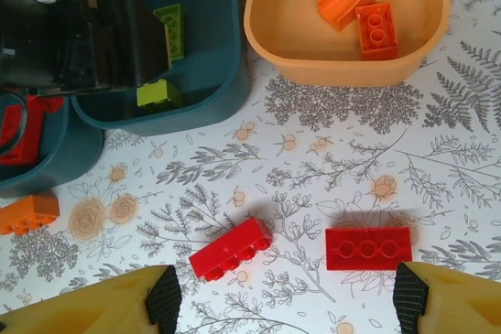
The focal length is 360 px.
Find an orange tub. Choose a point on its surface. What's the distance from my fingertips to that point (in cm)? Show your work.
Where the fingertips would meet: pixel (287, 280), depth ≈ 9.3 cm
Orange tub: pixel (263, 26), depth ≈ 32.8 cm
Ahead = object depth − fingertip depth = 32.8 − 9.3 = 23.5 cm
Right of the fingertips ≈ -1.9 cm
Down from the fingertips ≈ -14.3 cm
Total distance = √(ahead² + right² + down²) = √(23.5² + (-1.9)² + (-14.3)²) = 27.6 cm
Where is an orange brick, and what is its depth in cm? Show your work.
Location: (376, 27)
Edge pixels: (359, 34), (395, 29)
Apparent size = √((395 − 359)² + (34 − 29)²) = 36 px
Real size ≈ 3.1 cm
Depth = focal length × real size / apparent size = 360 × 3.1 / 36 = 31.0 cm
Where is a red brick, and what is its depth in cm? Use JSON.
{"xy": [31, 140], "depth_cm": 37.8}
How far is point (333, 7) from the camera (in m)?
0.341
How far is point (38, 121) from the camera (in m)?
0.390
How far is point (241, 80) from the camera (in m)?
0.312
